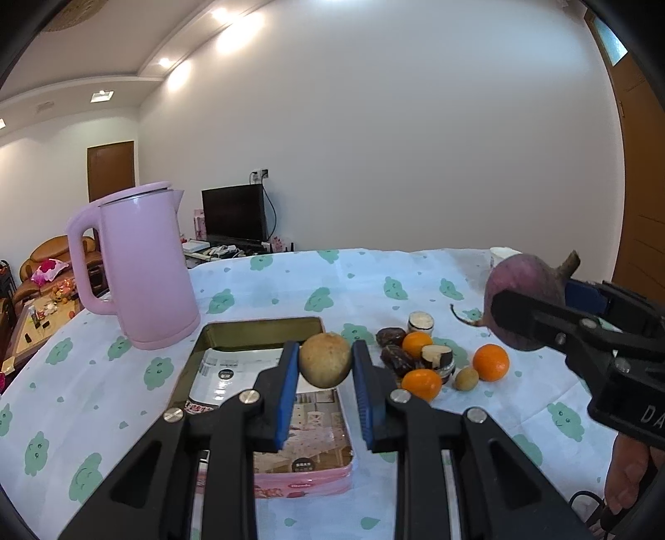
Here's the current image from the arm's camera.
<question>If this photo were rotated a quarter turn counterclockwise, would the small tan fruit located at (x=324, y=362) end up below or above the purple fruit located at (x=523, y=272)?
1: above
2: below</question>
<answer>2: below</answer>
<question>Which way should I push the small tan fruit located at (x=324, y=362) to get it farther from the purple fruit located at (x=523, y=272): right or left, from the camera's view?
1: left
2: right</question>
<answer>1: left</answer>
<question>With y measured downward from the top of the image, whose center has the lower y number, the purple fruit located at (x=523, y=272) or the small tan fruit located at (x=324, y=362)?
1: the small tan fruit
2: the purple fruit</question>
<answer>2: the purple fruit</answer>
